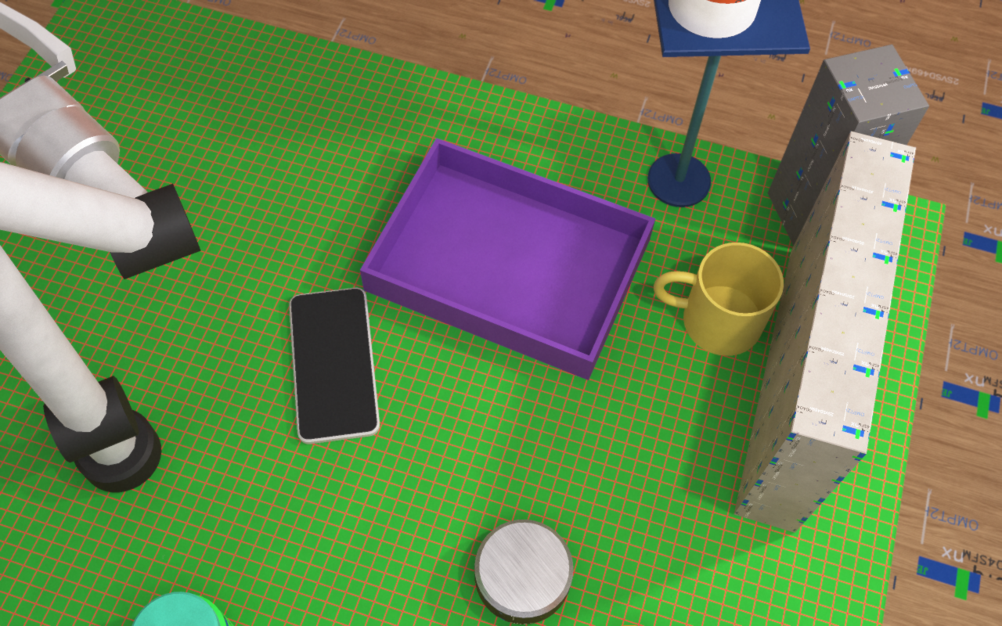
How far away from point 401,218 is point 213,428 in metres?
0.278

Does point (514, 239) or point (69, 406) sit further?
point (514, 239)

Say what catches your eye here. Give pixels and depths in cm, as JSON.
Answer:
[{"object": "mug", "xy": [733, 289], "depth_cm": 109.0}, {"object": "can", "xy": [523, 571], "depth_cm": 92.0}]

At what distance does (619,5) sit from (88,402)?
1.954 metres

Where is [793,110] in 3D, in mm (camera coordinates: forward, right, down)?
(2403, 652, -451)

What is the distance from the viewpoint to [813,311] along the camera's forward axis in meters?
0.858

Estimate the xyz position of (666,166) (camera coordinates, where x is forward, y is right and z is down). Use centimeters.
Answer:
(115.5, 17.7, -15.7)

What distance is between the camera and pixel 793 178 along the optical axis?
42.55 inches

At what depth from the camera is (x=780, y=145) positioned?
7.733 feet

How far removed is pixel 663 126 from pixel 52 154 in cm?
175.2

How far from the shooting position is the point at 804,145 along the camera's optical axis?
3.415 ft

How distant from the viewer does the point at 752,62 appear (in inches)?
97.12

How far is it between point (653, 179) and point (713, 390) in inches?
9.65

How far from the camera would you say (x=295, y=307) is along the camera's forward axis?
3.496 ft

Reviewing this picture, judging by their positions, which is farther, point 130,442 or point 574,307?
point 574,307

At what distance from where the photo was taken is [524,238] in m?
1.115

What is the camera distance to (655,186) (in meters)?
1.142

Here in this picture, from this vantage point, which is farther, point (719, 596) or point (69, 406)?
point (719, 596)
